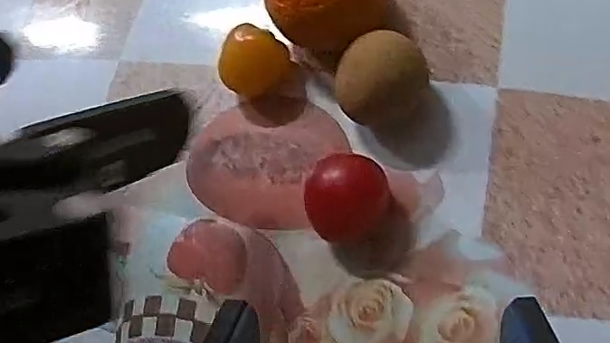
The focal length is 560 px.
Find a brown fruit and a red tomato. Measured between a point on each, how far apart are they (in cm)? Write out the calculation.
Brown fruit: at (383, 75), depth ≈ 14.4 cm
Red tomato: at (347, 194), depth ≈ 14.0 cm
Difference across the image ≈ 3.2 cm
Depth difference = 14.4 − 14.0 = 0.4 cm
Distance = √(difference across the image² + depth difference²) = √(3.2² + 0.4²) = 3.2 cm
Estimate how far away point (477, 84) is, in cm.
16.3
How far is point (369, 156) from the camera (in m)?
0.162
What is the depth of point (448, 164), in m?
0.157
